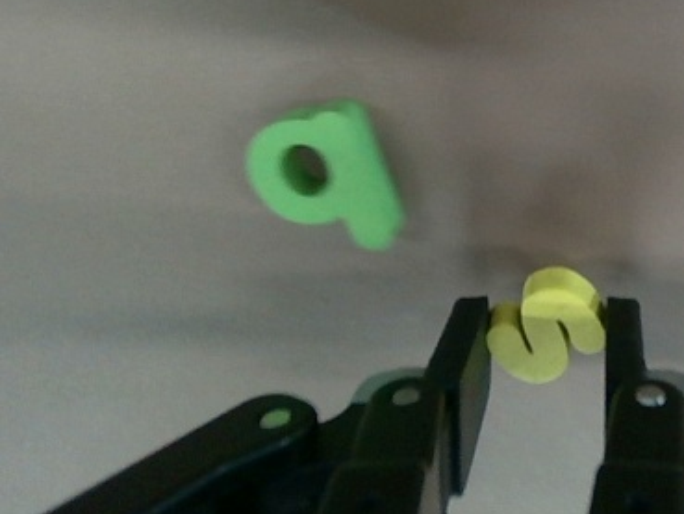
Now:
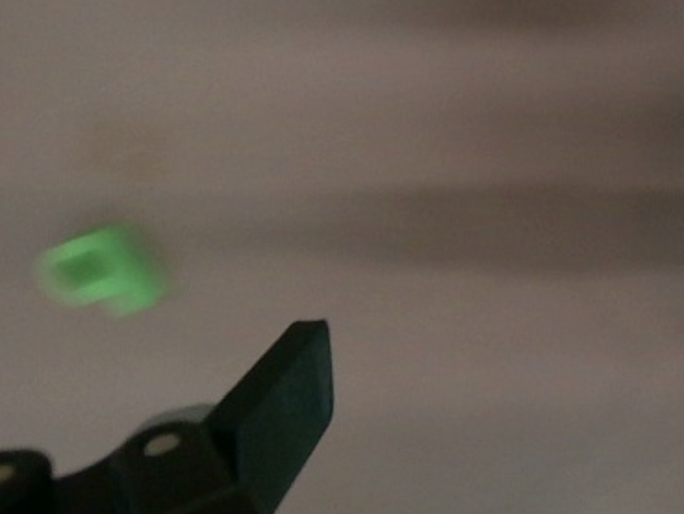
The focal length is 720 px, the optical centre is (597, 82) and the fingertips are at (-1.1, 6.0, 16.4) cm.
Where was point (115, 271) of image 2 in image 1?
[357, 171]
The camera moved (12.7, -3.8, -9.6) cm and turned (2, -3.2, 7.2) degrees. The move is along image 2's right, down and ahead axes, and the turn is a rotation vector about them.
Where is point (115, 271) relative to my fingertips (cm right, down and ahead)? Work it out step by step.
In image 1: (357, 171)
Lens distortion: small
Without the rotation = (357, 171) rotated by (-2, 3.2, -7.2) degrees = (414, 222)
Parallax in x = 414 - 115 = 299 px
Pixels from centre = 414 - 597 = -183 px
Depth = (focal length * move right - pixels from centre * move ahead) / parallax = (720 * 12.7 - (-183) * (-9.6)) / 299 = (9144 - 1756.8) / 299 = 7387.2 / 299 = 24.7 cm
Right of the camera ~ -16.8 cm
Down from the camera ~ 6.6 cm
From the fingertips = (right, down, depth) - fingertips = (-16.8, 6.6, 24.7) - (-1.1, 6.0, 16.4) = (-15.7, 0.6, 8.3) cm
Would the fingertips close on that exact spot? no
